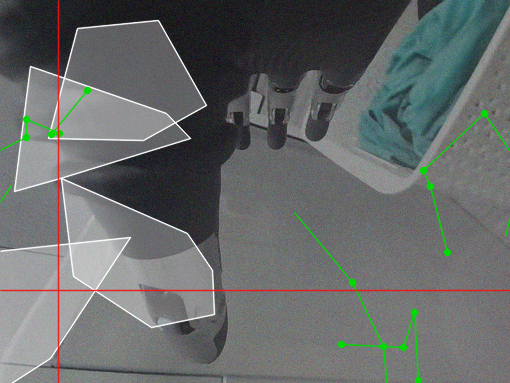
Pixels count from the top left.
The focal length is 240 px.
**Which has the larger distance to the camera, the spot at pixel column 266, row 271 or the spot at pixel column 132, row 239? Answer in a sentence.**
Ranking the spot at pixel column 266, row 271 and the spot at pixel column 132, row 239 by depth, the farther comes out as the spot at pixel column 266, row 271.

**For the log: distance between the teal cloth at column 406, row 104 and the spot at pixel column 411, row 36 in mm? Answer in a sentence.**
The distance from the teal cloth at column 406, row 104 to the spot at pixel column 411, row 36 is 99 millimetres.

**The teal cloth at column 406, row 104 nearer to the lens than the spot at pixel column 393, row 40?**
Yes

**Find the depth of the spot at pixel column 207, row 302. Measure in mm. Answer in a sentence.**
In camera coordinates, the spot at pixel column 207, row 302 has a depth of 79 millimetres.

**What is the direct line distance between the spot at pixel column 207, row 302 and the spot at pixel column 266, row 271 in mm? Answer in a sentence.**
A straight line from the spot at pixel column 207, row 302 to the spot at pixel column 266, row 271 would be 206 millimetres long.

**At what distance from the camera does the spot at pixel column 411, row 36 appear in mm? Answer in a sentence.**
The distance between the lens and the spot at pixel column 411, row 36 is 287 millimetres.

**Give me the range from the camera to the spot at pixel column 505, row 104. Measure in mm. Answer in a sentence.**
The distance from the camera to the spot at pixel column 505, row 104 is 164 millimetres.

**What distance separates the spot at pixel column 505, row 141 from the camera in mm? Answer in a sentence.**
The estimated depth of the spot at pixel column 505, row 141 from the camera is 172 millimetres.

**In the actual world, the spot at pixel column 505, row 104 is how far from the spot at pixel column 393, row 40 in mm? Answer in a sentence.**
As the crow flies, the spot at pixel column 505, row 104 to the spot at pixel column 393, row 40 is 249 millimetres.

